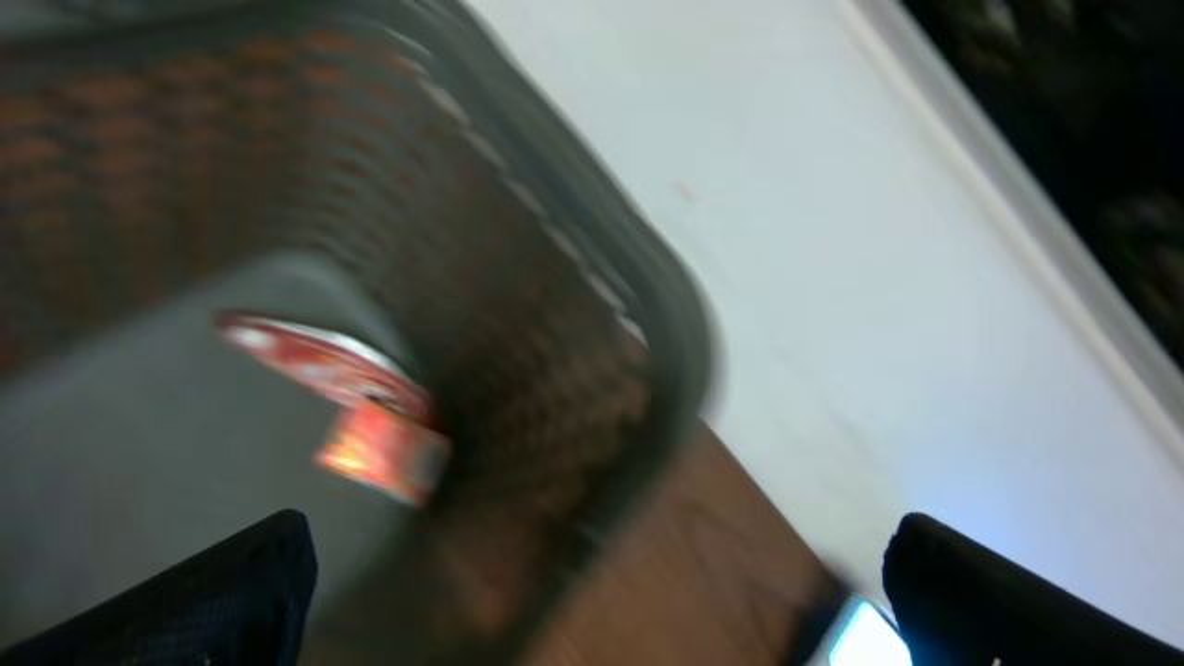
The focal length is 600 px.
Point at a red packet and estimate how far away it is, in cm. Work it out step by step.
Pixel: (383, 452)
Endpoints: (337, 426), (438, 480)
Apparent size = √((438 − 337)² + (480 − 426)²) = 115 px
Real size ≈ 8.0 cm
Depth = focal length × real size ÷ apparent size = 600 × 8.0 ÷ 115 = 41.7 cm
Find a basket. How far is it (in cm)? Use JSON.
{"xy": [232, 132], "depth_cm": 32.4}
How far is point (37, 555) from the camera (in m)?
0.33
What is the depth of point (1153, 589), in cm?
50.1
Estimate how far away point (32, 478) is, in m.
0.34
